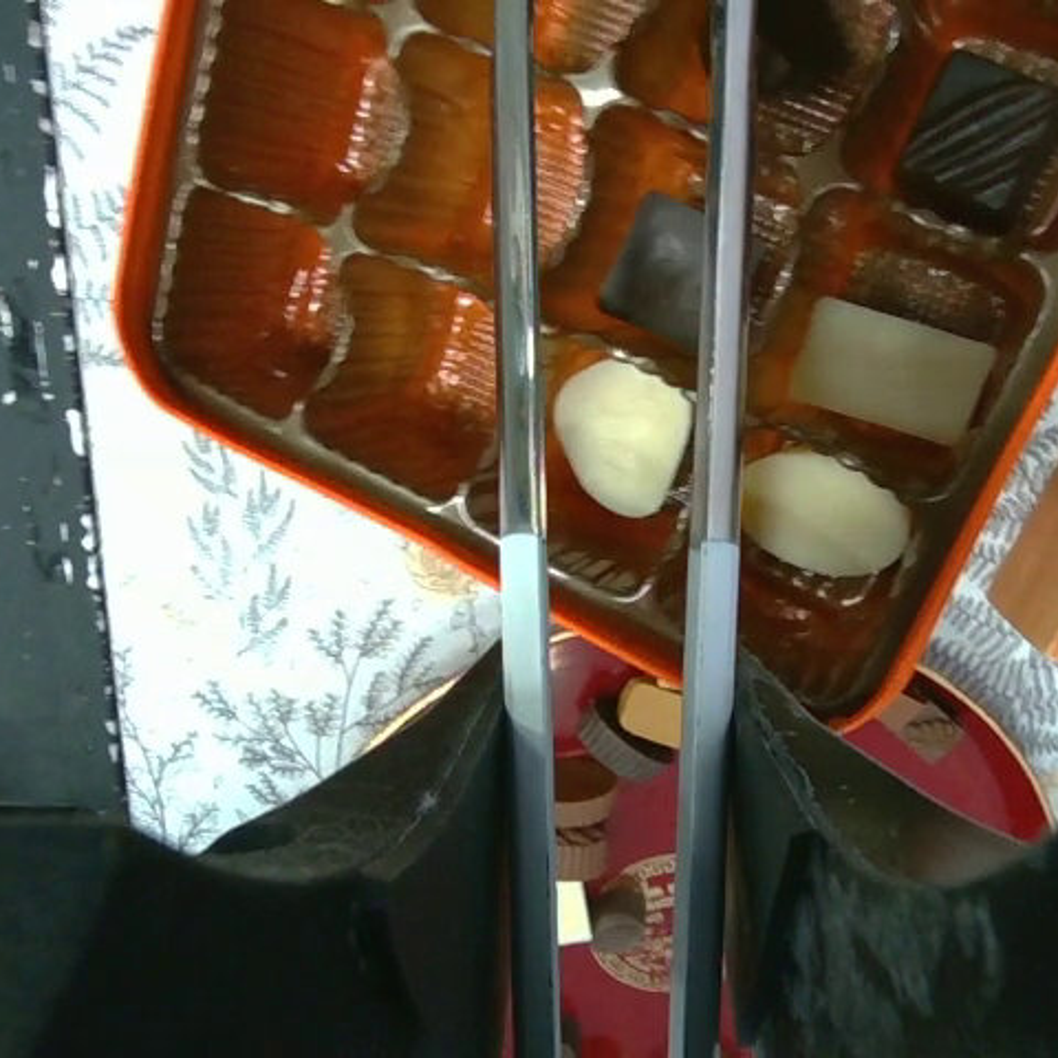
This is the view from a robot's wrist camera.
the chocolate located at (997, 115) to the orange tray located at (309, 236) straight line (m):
0.15
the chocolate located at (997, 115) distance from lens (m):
0.17
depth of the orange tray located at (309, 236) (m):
0.22
